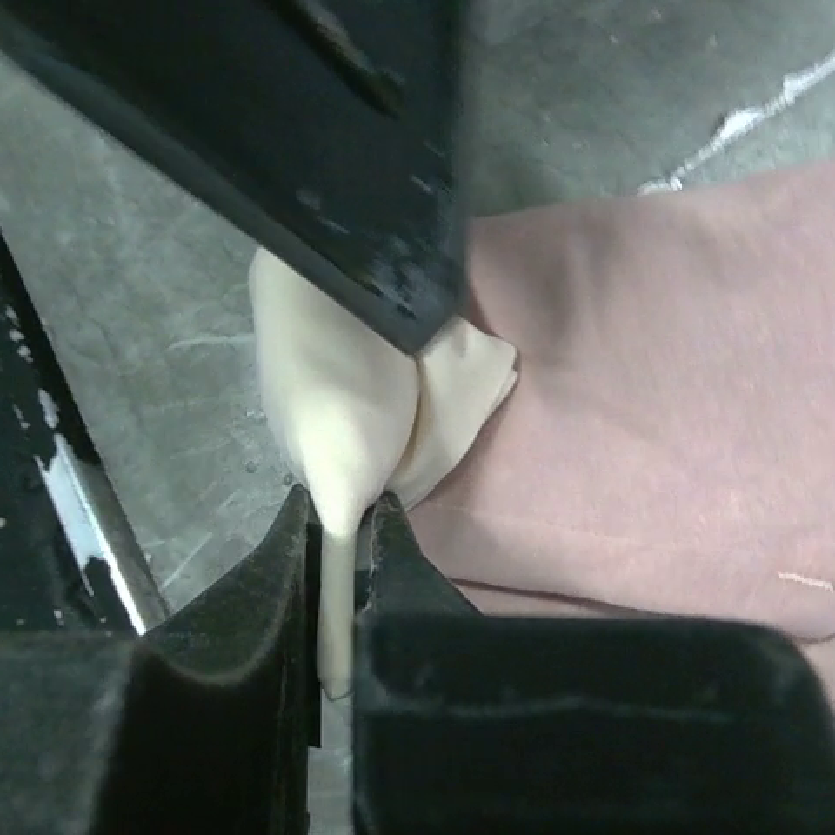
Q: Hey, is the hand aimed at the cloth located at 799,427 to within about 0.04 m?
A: no
